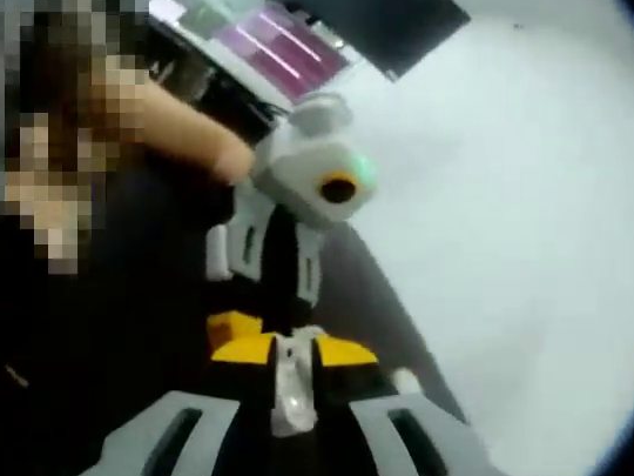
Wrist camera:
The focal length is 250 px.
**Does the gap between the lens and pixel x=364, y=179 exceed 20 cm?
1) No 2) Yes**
1

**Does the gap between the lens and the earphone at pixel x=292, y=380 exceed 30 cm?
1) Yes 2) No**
2

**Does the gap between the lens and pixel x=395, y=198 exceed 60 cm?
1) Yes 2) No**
1

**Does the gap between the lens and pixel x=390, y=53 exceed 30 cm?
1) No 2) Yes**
2

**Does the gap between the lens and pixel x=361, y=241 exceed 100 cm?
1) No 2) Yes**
1

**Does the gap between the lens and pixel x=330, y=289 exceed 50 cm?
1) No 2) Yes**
1

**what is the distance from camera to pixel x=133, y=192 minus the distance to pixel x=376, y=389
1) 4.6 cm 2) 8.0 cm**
2

